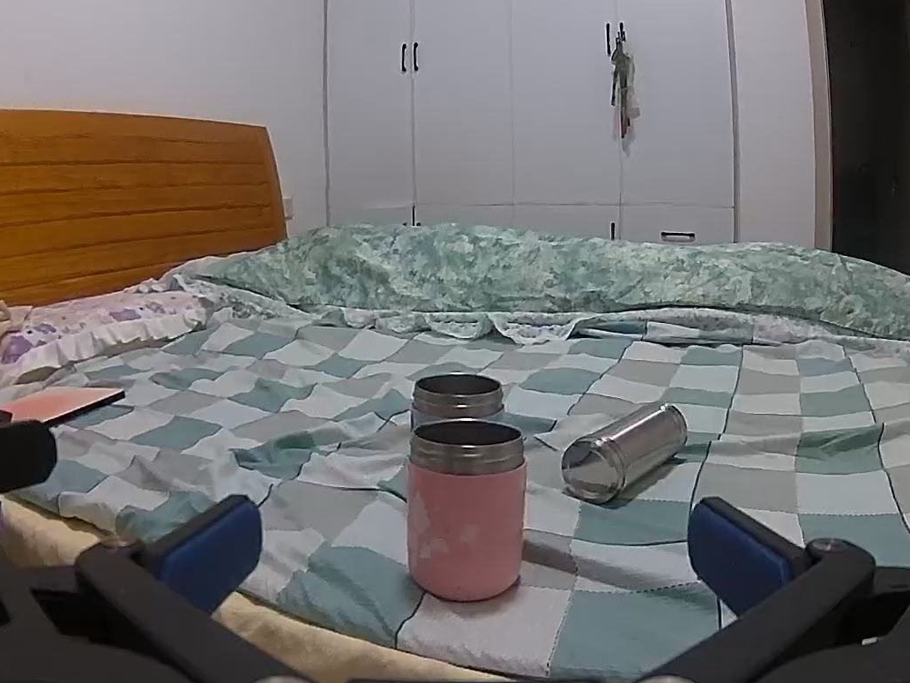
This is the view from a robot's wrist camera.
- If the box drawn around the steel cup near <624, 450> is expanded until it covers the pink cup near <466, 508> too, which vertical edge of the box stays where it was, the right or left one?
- Right.
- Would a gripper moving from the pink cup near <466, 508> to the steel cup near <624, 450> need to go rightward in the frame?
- Yes.
